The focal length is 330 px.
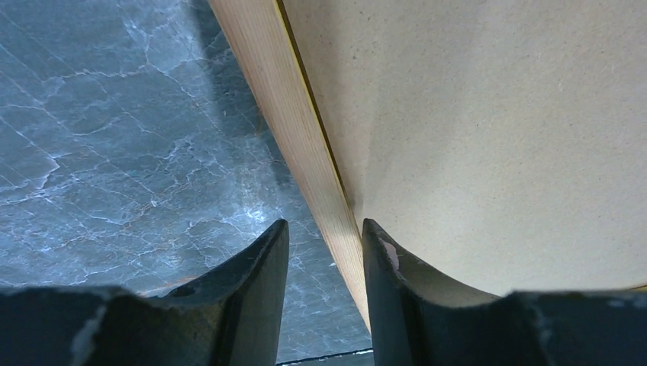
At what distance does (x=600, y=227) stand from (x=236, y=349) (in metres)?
0.231

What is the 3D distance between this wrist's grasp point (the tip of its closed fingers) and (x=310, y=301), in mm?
106

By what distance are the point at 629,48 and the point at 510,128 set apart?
0.046 metres

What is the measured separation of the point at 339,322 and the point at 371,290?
172 mm

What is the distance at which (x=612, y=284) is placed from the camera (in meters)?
0.268

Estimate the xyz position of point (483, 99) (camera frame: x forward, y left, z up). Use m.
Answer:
(0.127, -0.060, 0.033)

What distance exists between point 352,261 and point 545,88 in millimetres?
118

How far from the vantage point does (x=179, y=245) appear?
0.169 m

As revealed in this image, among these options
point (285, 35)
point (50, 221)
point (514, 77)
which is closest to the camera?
point (285, 35)

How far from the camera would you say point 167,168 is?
0.133m

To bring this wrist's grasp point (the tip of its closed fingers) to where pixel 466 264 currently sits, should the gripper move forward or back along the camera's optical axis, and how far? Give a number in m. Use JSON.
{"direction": "forward", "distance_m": 0.064}

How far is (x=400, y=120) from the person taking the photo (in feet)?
0.426

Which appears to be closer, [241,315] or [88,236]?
[241,315]

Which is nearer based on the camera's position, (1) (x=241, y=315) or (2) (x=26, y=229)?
(1) (x=241, y=315)

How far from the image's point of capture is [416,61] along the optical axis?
11.3 centimetres

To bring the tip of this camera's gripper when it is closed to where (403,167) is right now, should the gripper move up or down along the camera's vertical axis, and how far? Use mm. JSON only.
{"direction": "up", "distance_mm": 26}

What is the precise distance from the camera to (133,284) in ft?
0.611

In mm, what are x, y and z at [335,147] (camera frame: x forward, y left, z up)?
(135, -3, 15)

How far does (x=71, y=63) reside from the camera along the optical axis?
100 mm

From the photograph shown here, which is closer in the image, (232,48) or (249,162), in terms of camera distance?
(232,48)

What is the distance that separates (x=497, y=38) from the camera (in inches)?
4.34

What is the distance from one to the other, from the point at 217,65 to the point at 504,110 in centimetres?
11.0

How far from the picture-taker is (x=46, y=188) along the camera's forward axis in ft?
0.430

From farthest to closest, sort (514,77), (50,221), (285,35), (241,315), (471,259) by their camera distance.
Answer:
(471,259) > (50,221) > (514,77) > (285,35) > (241,315)

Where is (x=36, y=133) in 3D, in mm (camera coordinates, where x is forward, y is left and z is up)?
(114, 102, 18)

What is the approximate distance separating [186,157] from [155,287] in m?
0.103

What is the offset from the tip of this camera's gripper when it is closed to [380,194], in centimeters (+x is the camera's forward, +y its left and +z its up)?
(0.9, -2.7, 1.4)
